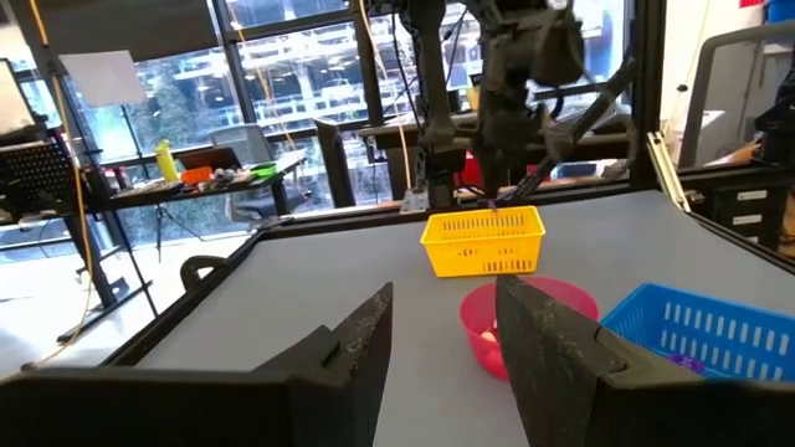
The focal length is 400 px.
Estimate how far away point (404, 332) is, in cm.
44.0
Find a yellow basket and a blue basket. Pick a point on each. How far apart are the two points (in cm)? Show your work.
Yellow basket: at (481, 242), depth ≈ 50.4 cm
Blue basket: at (733, 335), depth ≈ 29.7 cm
Gap across the image ≈ 16.0 cm
Depth gap = 50.4 - 29.7 = 20.7 cm
Straight-line distance = √(gap across the image² + depth gap²) = √(16.0² + 20.7²) = 26.2 cm
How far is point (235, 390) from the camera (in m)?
0.035
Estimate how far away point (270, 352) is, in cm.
44.2
